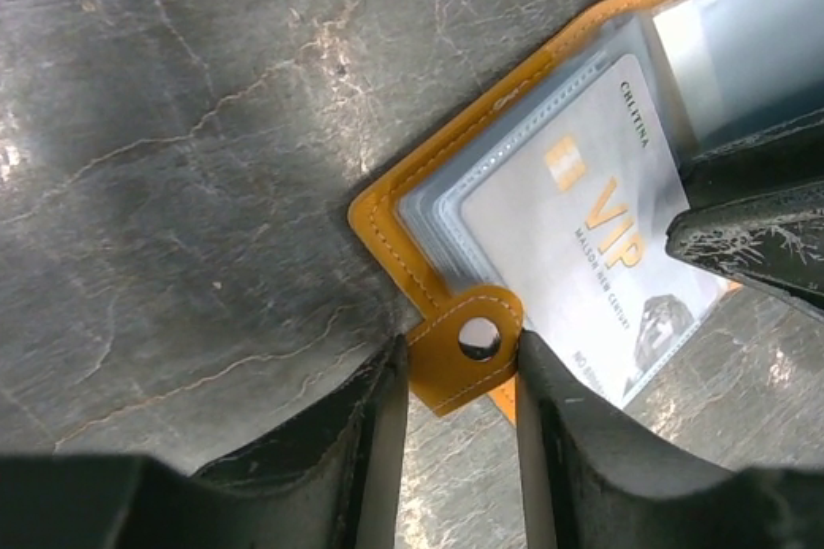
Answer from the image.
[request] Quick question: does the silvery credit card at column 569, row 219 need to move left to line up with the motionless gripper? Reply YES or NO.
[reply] YES
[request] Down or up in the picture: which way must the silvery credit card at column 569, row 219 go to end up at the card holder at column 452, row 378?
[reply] Down
